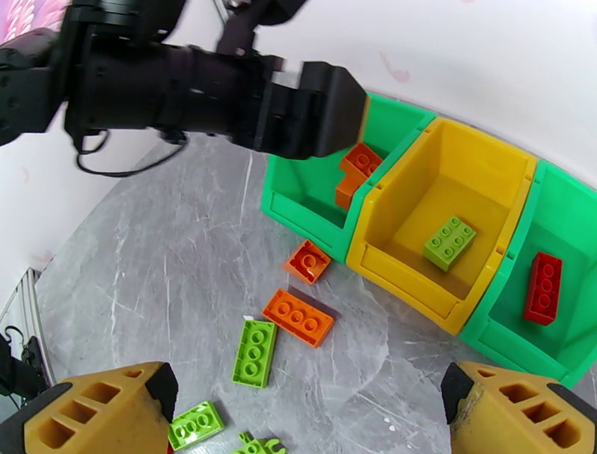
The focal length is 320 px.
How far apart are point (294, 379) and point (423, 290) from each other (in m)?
0.140

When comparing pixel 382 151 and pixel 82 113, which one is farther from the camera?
pixel 382 151

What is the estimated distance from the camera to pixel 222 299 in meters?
0.332

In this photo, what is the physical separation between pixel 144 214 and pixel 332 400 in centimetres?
39.2

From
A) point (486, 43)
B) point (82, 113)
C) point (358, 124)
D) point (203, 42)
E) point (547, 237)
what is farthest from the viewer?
point (203, 42)

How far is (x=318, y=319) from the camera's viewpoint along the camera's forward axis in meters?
0.281

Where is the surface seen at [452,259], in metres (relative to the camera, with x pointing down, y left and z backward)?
(0.030, -0.140, -0.259)

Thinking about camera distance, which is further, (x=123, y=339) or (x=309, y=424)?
(x=123, y=339)

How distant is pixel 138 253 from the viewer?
0.412 metres

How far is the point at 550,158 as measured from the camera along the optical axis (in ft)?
1.069

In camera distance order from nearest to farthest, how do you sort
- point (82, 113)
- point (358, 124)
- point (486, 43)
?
point (82, 113) < point (358, 124) < point (486, 43)

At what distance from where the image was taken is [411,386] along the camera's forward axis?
22.9cm

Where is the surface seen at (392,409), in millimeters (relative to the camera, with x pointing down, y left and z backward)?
(154, -79, -222)

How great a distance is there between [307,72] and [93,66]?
0.129m

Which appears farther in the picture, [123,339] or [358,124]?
[123,339]

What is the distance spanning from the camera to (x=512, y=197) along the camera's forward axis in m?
0.277

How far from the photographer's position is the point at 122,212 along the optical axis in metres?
0.480

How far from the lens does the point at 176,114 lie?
160 mm

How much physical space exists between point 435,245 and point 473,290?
74 millimetres

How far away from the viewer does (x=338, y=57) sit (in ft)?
1.676

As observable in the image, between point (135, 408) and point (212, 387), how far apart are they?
0.793ft

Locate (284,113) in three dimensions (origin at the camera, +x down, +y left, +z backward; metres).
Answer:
(-0.067, 0.008, -0.178)

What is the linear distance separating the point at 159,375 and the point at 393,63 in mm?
513
